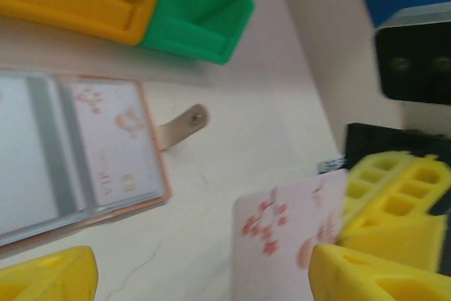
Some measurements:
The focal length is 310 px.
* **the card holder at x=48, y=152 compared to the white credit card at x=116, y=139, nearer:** card holder
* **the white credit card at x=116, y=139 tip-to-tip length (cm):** 8.8
